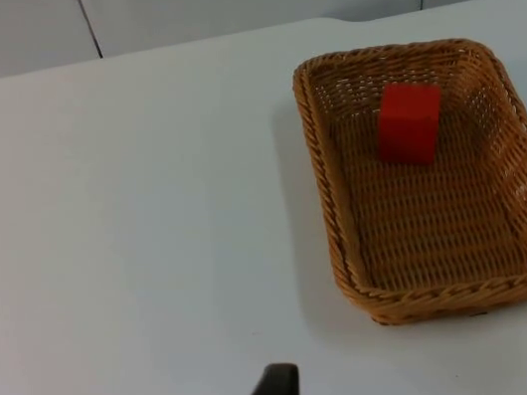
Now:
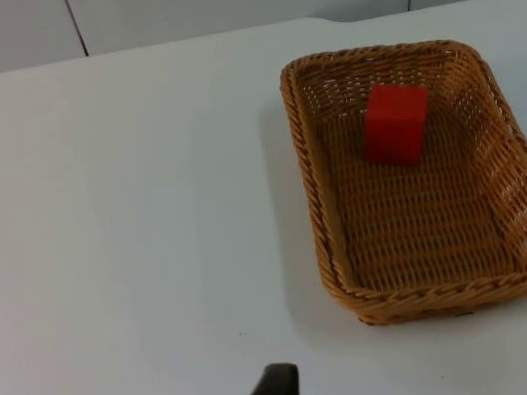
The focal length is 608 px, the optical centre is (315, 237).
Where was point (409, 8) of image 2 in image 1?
[421, 7]
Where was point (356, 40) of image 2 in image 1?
[368, 39]
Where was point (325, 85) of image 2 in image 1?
[338, 84]
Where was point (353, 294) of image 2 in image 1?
[367, 293]
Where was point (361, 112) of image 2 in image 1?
[374, 112]
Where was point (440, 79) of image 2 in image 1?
[454, 77]
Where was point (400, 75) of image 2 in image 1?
[413, 73]
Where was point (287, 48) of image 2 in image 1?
[300, 48]
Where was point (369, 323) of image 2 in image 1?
[383, 323]
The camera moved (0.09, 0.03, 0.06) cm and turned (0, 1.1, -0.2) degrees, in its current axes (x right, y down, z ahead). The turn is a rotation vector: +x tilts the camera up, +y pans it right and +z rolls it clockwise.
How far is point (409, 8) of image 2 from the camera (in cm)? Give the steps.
In image 1: (421, 7)
Lens distortion: small
With the camera's turn undone = (421, 7) rotated by (0, -1.1, 0.2) degrees = (410, 8)
Shift in x = 410 − 409 = 1 px, too small to triangulate
Depth by eye ≈ 79.1 cm
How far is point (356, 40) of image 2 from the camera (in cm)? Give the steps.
In image 1: (368, 39)
Lens distortion: small
With the camera's turn undone = (368, 39) rotated by (0, -1.1, 0.2) degrees = (357, 39)
Shift in x = 357 − 356 = 1 px, too small to triangulate
Depth by eye ≈ 72.1 cm
